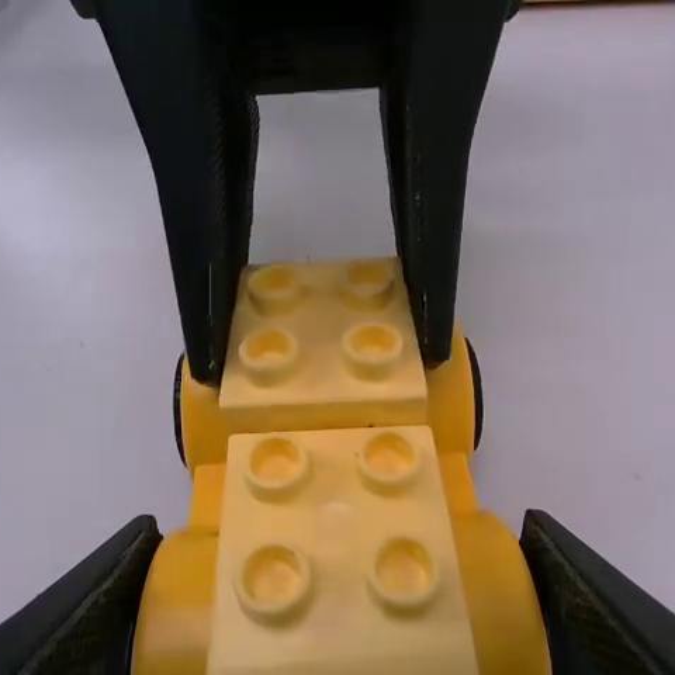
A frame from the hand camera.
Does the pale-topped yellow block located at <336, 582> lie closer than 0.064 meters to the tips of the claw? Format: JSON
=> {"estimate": true}
